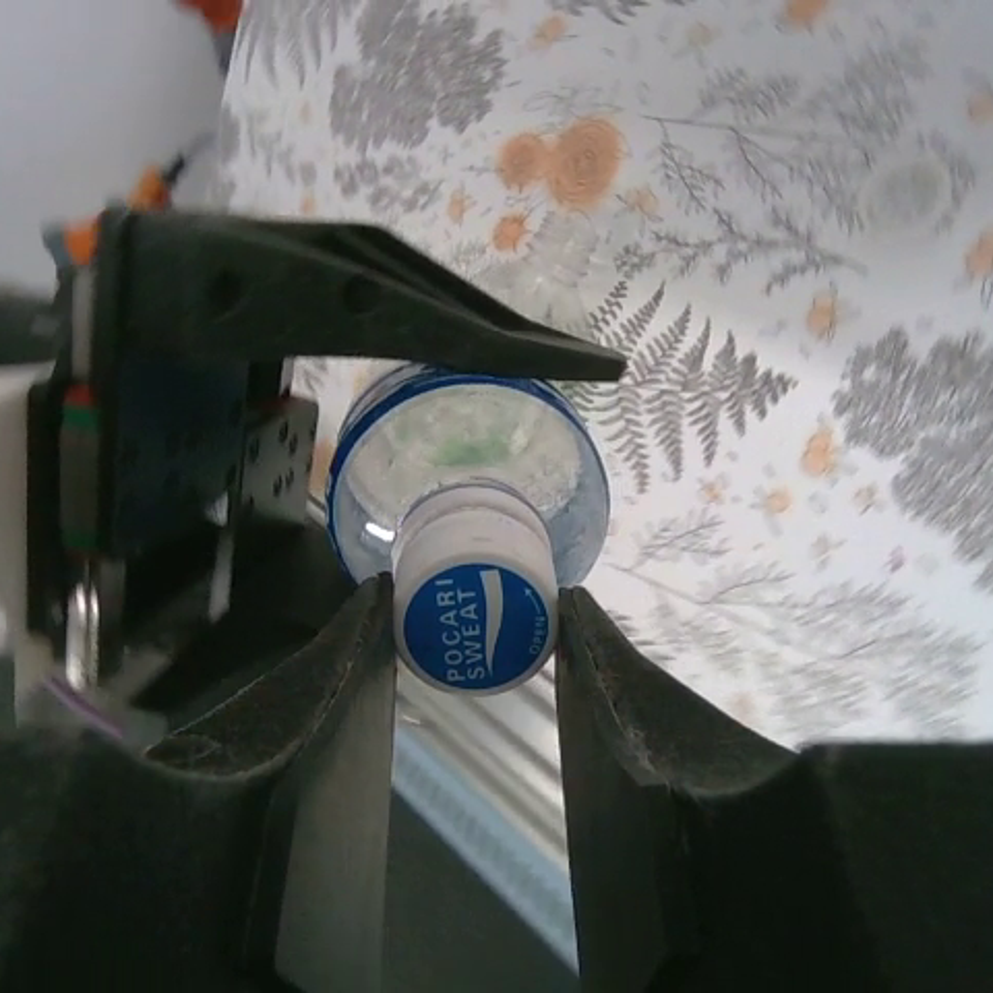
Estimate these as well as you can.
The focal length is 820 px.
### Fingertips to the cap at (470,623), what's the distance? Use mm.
The gap is 31 millimetres.

